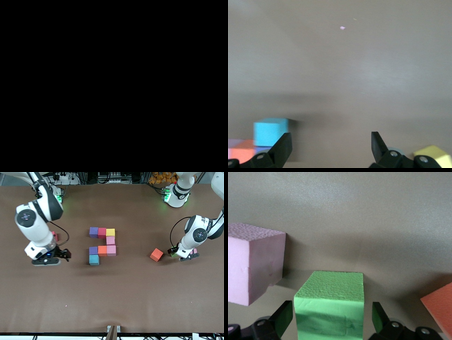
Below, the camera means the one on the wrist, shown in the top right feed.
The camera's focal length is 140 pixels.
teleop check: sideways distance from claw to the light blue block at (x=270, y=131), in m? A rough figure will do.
left: 0.16
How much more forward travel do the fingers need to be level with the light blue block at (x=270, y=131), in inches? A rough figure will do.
7
